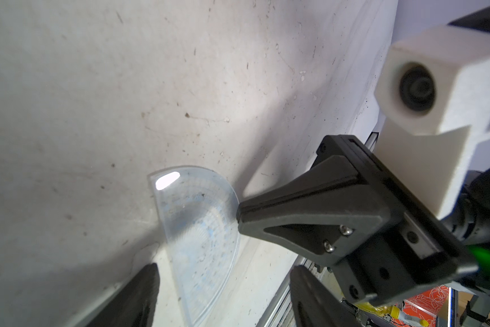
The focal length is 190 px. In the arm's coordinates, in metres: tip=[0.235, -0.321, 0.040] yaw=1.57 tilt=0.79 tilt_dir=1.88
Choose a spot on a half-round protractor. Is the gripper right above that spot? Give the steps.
Half-round protractor: pixel (200, 235)
Going straight down, the gripper lands at: (193, 248)
Error right in the image ≈ 0.005 m
Error up in the image ≈ 0.006 m
Image right, in the arm's axes = (cos(yaw), sin(yaw)) = (cos(1.57), sin(1.57)) = (0.001, 1.000)
Image up, in the arm's axes = (-sin(yaw), cos(yaw)) = (-1.000, 0.001)
Move = error right × image right + error up × image up = 0.005 × (0.001, 1.000) + 0.006 × (-1.000, 0.001) = (-0.006, 0.005) m
Goal = tip + move = (0.235, -0.321) + (-0.006, 0.005) = (0.229, -0.316) m
Distance to move = √((-0.006)² + 0.005²) = 0.008 m
Lined up (within 0.02 m)? 0.008 < 0.02, so yes
